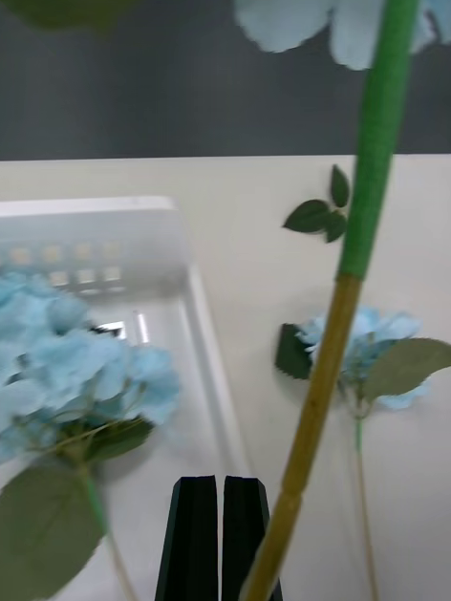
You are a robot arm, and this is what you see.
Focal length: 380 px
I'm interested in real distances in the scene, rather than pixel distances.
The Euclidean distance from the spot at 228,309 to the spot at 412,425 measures 10 inches.
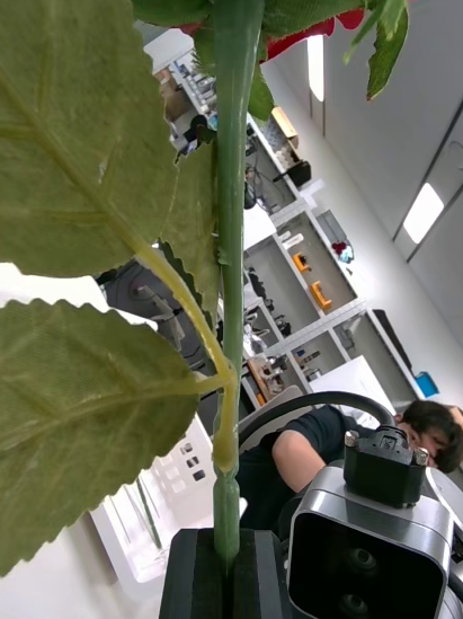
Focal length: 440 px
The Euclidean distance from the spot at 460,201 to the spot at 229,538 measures 167 inches.
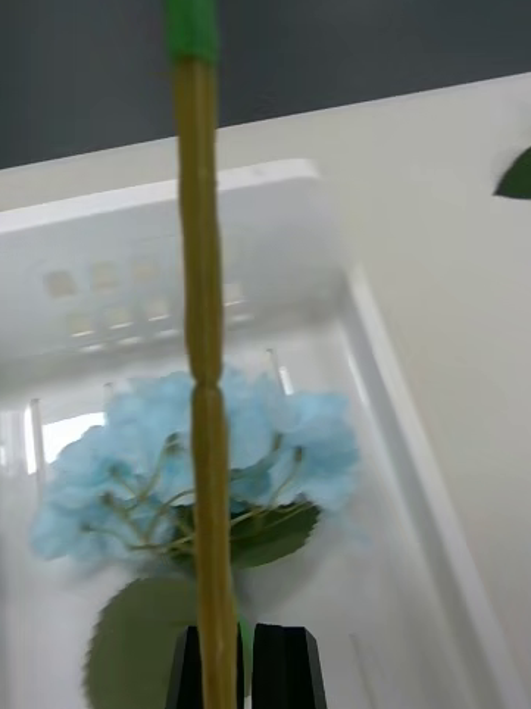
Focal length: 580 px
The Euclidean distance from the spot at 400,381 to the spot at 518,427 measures 4 inches.
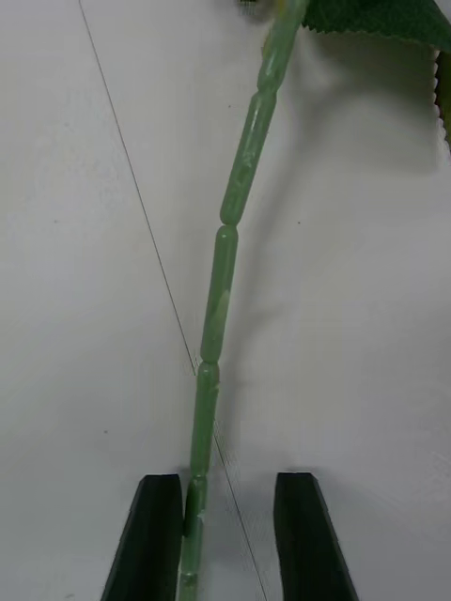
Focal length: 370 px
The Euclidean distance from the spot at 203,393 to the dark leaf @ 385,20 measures 4 inches.
